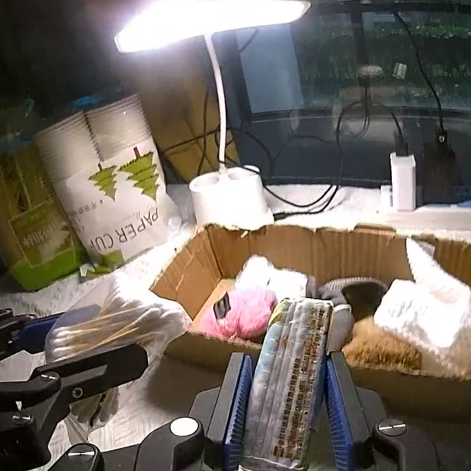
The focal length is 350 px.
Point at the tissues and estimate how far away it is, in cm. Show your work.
Position in the image: (291, 380)
Opposite edges: (252, 381), (321, 392)
Size in the image = sqrt((321 - 252)^2 + (392 - 381)^2) = 70 px
Actual size: about 2.3 cm
Depth = focal length * actual size / size in the image = 350 * 2.3 / 70 = 11.5 cm
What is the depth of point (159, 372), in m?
0.282
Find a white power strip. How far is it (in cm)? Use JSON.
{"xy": [458, 214], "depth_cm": 37.1}
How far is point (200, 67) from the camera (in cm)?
43.7
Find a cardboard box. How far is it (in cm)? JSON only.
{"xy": [404, 391], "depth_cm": 19.0}
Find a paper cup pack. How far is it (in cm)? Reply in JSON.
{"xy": [111, 190], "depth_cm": 37.5}
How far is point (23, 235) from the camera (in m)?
0.371
